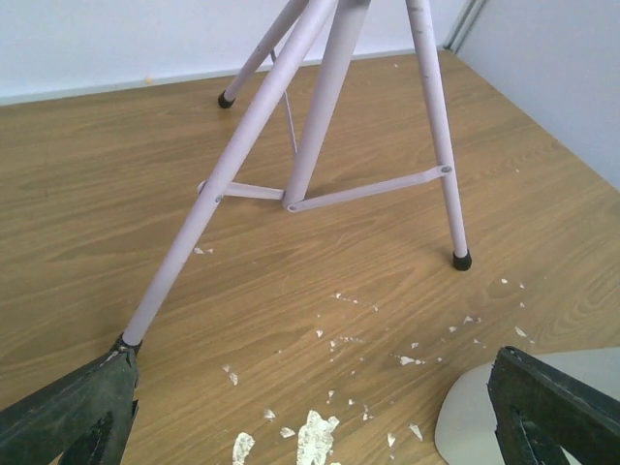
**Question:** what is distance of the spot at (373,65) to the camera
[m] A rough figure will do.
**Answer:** The spot at (373,65) sits about 0.65 m away.

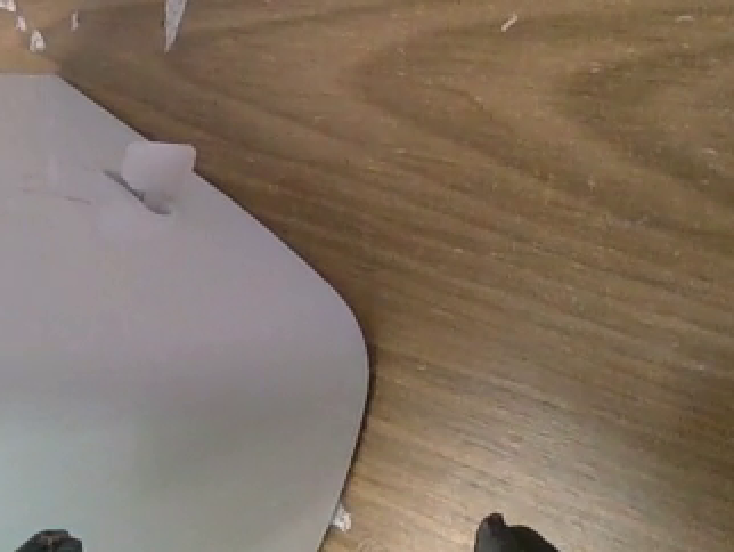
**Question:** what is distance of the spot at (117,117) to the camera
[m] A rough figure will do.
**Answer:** The spot at (117,117) sits about 0.18 m away.

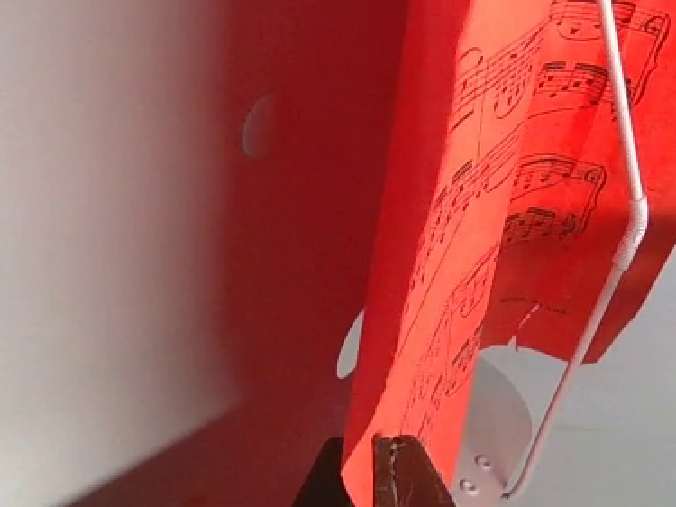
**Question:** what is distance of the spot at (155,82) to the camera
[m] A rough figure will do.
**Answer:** The spot at (155,82) sits about 0.08 m away.

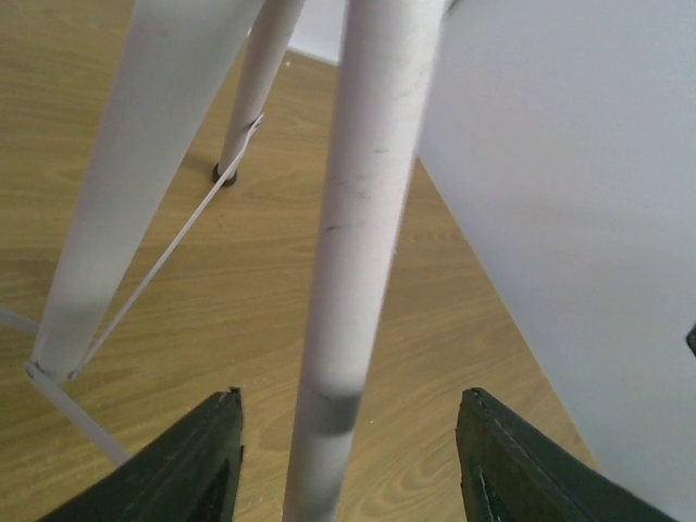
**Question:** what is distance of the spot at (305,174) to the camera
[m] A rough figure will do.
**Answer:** The spot at (305,174) sits about 0.44 m away.

